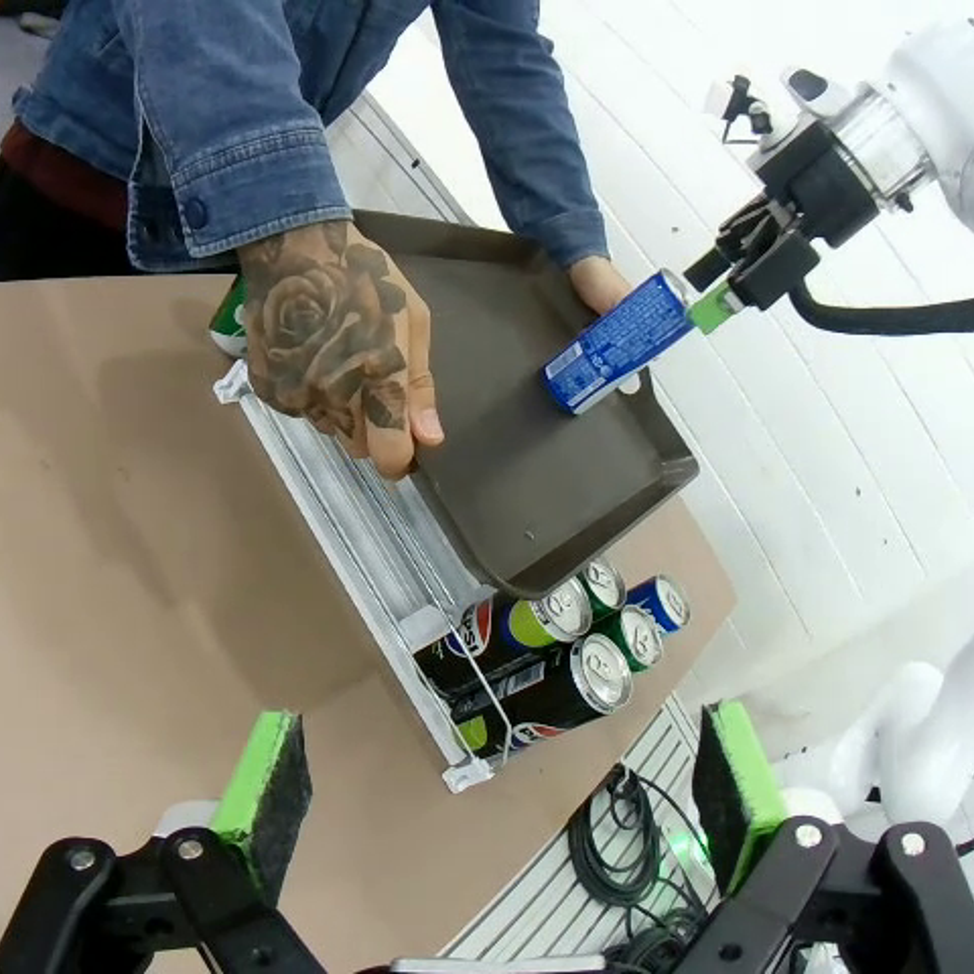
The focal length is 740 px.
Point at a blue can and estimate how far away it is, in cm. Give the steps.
Position in the image: (648, 319)
Endpoints: (600, 319), (639, 369)
Span in the image = sqrt((639 - 600)^2 + (369 - 319)^2) = 63 px
Physical span ≈ 4.8 cm
Depth = focal length * physical span / span in the image = 740 * 4.8 / 63 = 56.4 cm
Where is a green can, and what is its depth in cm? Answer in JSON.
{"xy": [630, 628], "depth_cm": 52.7}
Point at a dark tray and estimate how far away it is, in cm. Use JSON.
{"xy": [530, 485], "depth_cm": 49.0}
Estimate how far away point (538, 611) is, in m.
0.47
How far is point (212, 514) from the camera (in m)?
0.53
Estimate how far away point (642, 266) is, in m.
1.96
